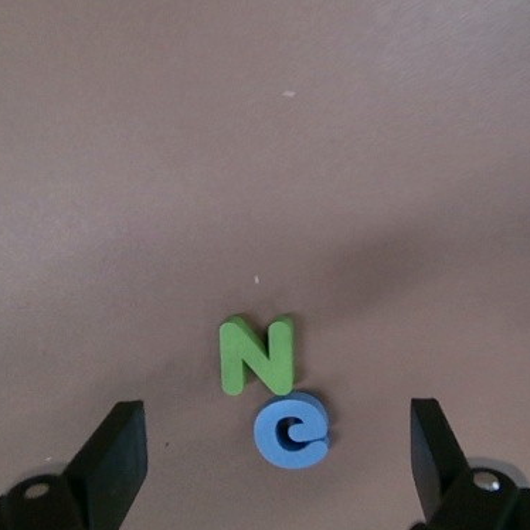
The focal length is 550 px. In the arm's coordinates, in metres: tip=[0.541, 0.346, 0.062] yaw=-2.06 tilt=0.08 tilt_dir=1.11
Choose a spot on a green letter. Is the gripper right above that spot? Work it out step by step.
Green letter: pixel (243, 350)
Going straight down, the gripper lands at: (297, 345)
Error right in the image ≈ -0.023 m
Error up in the image ≈ -0.002 m
Image right, in the arm's axes = (cos(yaw), sin(yaw)) = (cos(-2.06), sin(-2.06)) = (-0.470, -0.883)
Image up, in the arm's axes = (-sin(yaw), cos(yaw)) = (0.883, -0.470)
Move = error right · image right + error up · image up = -0.023 · (-0.470, -0.883) + (-0.002) · (0.883, -0.470) = (0.009, 0.021) m
Goal = tip + move = (0.541, 0.346) + (0.009, 0.021) = (0.550, 0.367) m
Distance to move = √(0.009² + 0.021²) = 0.023 m
Lined up (within 0.02 m)? 0.023 ≥ 0.02, so no
